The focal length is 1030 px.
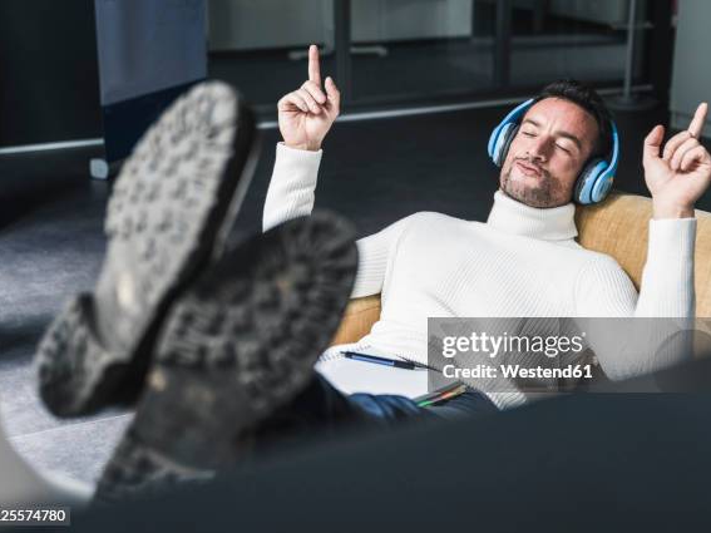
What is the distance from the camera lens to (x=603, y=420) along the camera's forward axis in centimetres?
51

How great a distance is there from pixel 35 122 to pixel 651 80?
385cm

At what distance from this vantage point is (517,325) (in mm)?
1771

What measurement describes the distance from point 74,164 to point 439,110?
230 centimetres

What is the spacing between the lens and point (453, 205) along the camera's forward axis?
440cm

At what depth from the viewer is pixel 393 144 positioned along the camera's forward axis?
546cm

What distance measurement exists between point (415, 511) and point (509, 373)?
52.9 inches

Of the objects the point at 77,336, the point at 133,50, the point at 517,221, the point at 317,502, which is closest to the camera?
the point at 317,502

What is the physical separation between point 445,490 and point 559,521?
6 cm

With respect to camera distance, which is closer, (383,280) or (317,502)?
(317,502)

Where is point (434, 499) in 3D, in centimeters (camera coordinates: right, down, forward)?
(3, 10, 46)

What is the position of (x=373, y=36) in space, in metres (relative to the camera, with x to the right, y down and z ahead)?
(0.10, -1.35, 6.11)

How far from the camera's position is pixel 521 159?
1932 millimetres

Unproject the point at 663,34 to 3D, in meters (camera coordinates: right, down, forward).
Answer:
(1.98, -1.49, 6.62)

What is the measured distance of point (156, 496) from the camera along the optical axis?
416 mm

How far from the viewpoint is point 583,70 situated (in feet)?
21.8

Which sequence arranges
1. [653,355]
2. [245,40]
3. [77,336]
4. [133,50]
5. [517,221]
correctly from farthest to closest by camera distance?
[245,40] → [133,50] → [517,221] → [653,355] → [77,336]

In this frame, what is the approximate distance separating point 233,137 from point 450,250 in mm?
1220

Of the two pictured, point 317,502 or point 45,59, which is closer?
point 317,502

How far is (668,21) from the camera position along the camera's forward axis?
6603 millimetres

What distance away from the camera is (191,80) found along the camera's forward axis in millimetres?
4952

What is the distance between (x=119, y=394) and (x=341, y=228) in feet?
0.62

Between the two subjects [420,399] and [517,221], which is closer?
[420,399]
